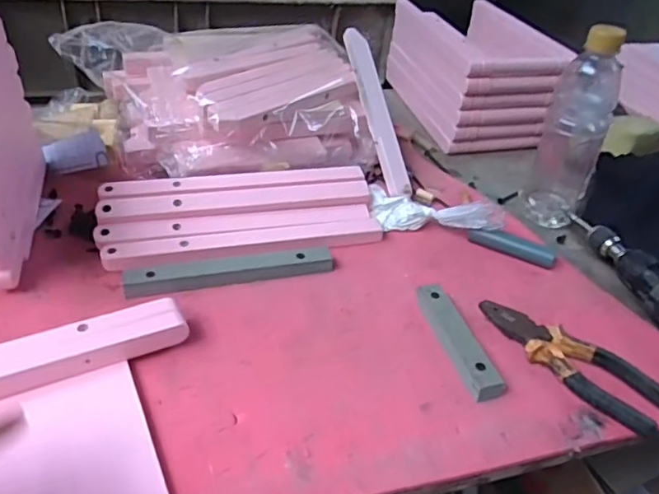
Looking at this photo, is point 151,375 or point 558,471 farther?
point 558,471

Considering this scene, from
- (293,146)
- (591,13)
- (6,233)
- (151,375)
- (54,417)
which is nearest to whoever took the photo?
(54,417)

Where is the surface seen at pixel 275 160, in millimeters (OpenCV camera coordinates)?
(-53, -86, 543)

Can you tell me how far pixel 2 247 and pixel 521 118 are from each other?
0.516m

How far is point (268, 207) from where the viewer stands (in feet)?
1.738

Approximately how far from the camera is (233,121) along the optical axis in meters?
0.518

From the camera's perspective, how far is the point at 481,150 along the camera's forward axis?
0.666m

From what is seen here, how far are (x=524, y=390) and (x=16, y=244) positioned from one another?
41.3cm

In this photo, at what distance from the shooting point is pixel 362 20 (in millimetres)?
891

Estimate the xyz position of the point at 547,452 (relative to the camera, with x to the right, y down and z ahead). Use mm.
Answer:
(143, 135, 366)

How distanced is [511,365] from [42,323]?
359mm

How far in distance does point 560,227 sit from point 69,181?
1.656ft

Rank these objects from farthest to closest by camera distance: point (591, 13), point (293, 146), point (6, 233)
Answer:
point (591, 13) > point (293, 146) > point (6, 233)

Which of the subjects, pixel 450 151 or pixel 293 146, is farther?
pixel 450 151

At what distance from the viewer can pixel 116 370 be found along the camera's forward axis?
0.379 metres

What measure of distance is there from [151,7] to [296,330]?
1.895 ft

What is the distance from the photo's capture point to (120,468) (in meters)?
0.326

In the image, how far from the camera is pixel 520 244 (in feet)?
1.682

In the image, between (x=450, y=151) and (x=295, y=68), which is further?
(x=450, y=151)

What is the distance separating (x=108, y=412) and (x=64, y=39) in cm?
45.1

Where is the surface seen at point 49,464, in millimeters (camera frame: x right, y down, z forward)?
(-166, 129, 322)

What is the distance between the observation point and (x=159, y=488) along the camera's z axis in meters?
0.318

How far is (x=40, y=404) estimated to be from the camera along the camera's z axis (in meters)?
0.346
